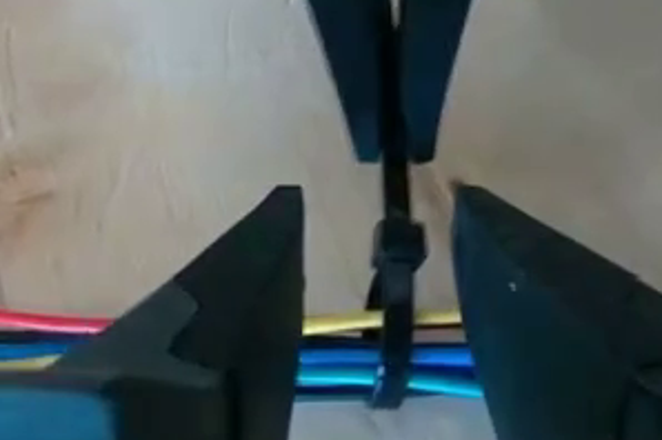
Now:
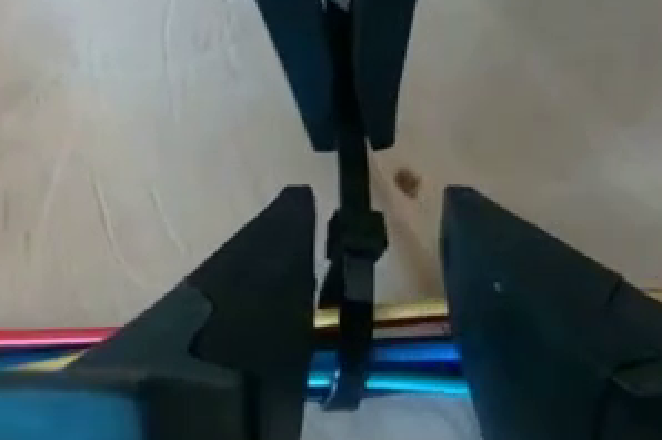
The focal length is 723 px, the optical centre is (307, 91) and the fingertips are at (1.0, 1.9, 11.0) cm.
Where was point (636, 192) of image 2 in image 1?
out of view
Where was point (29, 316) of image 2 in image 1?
[101, 301]
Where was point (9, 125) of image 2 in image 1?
[79, 118]
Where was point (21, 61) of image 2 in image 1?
[88, 56]
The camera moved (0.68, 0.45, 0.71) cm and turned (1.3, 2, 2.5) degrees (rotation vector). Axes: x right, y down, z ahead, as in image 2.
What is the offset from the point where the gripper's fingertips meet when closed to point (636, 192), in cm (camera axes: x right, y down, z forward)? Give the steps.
In image 1: out of view, so can't triangulate
Estimated depth ≈ 12.3 cm
Right of the camera = (x − centre x) × depth / focal length = (636 − 307) × 12.3 / 723 = 5.6 cm
Down from the camera = (y − centre y) × depth / focal length = (192 − 91) × 12.3 / 723 = 1.7 cm
Offset = (right, down, depth) − fingertips = (5.6, 1.7, 12.3) − (1.0, 1.9, 11.0) = (4.6, -0.2, 1.3) cm
If I closed now, would that point be between the fingertips? maybe
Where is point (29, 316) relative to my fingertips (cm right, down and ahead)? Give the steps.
In image 1: (101, 301)
Lens distortion: small
With the camera's turn undone = (101, 301) rotated by (-1.3, -2, -2.5) degrees = (82, 331)
Shift in x = 82 − 29 = 53 px
Pixels from centre = 82 − 307 = -225 px
Depth = (focal length × move right − pixels from centre × move ahead) / shift = (723 × 0.68 − (-225) × 0.71) / 53 = (491.64 − (-159.75)) / 53 = 651.39 / 53 = 12.3 cm
Right of the camera = (x − centre x) × depth / focal length = (29 − 307) × 12.3 / 723 = -4.7 cm
Down from the camera = (y − centre y) × depth / focal length = (316 − 91) × 12.3 / 723 = 3.8 cm
Offset = (right, down, depth) − fingertips = (-4.7, 3.8, 12.3) − (1.0, 1.9, 11.0) = (-5.7, 1.9, 1.3) cm
If I closed now, would that point be between the fingertips? no
